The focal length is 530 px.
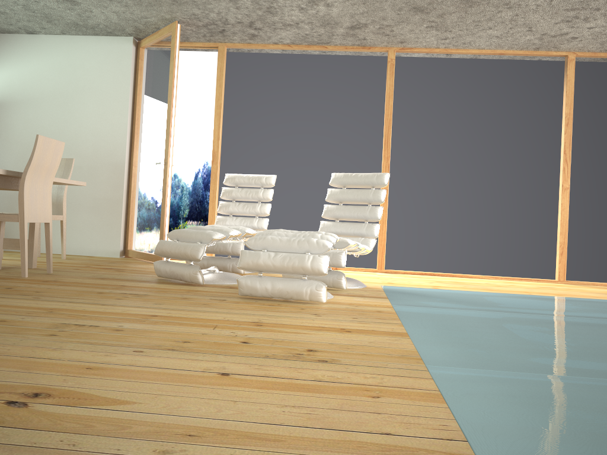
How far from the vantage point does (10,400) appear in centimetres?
134

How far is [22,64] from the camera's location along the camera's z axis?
19.4 ft

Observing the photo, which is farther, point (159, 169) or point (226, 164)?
point (226, 164)

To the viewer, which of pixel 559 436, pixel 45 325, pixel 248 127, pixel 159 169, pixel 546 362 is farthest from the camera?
pixel 248 127

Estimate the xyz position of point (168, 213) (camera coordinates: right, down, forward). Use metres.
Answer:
(-1.34, 0.02, 5.23)

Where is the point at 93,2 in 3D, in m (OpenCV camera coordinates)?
(-1.97, -1.96, 4.93)

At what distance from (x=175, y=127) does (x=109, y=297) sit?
26.9 meters

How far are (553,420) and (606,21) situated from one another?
4.52 meters

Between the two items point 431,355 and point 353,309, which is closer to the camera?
point 431,355

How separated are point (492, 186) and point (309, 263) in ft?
10.5

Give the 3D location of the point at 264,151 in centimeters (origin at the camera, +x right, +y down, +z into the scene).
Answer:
(-43, -66, 582)

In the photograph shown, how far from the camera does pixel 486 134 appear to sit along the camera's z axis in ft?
18.4

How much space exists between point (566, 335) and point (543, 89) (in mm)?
3746

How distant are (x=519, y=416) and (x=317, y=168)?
449 centimetres

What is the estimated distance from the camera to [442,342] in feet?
7.53

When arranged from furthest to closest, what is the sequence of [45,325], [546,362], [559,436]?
[45,325]
[546,362]
[559,436]

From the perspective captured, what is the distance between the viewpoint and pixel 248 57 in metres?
5.86

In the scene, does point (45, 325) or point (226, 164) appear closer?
point (45, 325)

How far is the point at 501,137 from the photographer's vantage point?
5.61m

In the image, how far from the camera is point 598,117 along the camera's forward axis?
5530 mm

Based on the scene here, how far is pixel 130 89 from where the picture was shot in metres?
5.81

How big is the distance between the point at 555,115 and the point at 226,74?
358 cm

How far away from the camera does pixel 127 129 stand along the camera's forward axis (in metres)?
5.80
